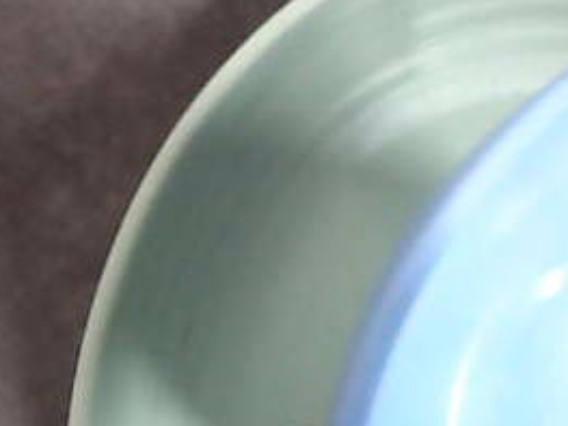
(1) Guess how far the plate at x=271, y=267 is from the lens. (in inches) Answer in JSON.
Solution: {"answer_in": 7}
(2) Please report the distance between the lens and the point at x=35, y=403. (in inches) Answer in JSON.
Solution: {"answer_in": 7}
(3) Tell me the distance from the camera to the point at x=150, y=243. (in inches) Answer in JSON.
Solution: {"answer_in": 6}
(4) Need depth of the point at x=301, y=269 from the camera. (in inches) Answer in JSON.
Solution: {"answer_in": 7}
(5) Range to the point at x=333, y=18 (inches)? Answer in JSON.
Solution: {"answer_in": 7}
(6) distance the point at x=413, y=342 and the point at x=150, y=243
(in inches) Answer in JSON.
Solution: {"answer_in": 2}
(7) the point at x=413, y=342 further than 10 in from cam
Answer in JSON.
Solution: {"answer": false}
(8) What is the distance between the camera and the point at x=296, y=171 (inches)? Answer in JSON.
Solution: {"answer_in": 7}
